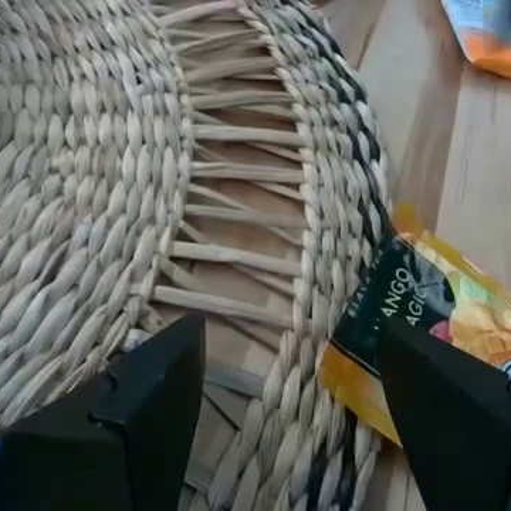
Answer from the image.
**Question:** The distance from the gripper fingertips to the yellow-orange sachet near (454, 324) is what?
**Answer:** Around 0.050 m.

